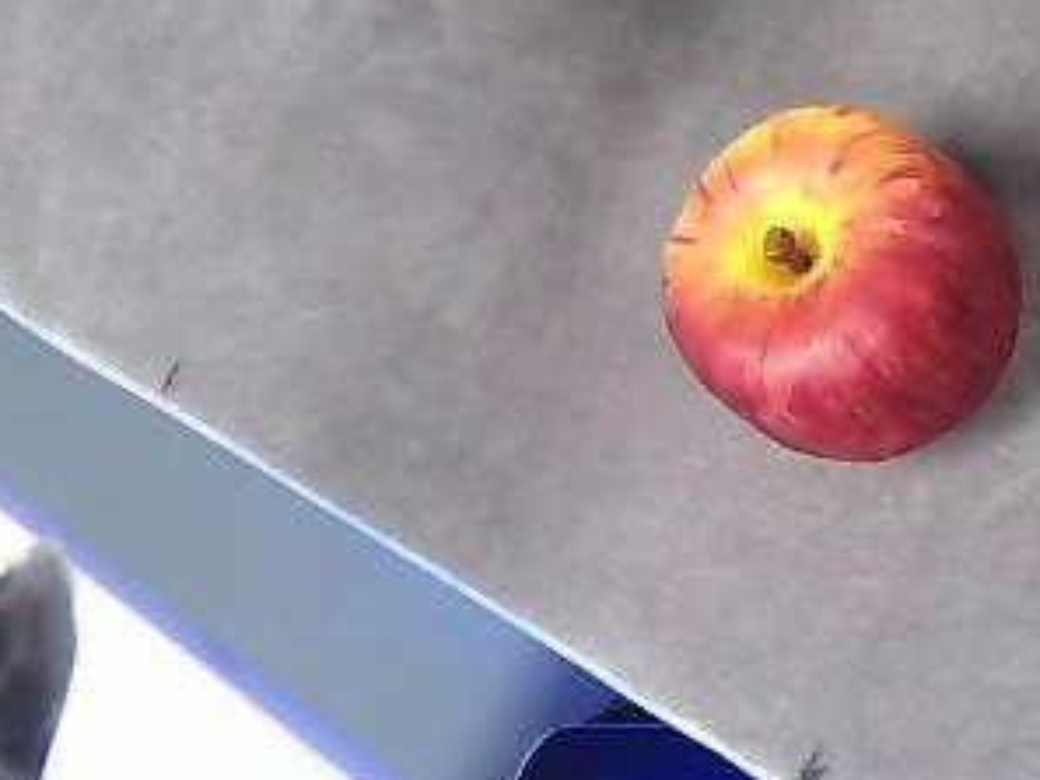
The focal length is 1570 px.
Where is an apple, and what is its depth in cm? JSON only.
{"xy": [835, 264], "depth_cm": 30.2}
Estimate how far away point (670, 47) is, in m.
0.412
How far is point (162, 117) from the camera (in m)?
0.485
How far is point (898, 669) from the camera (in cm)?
33.7
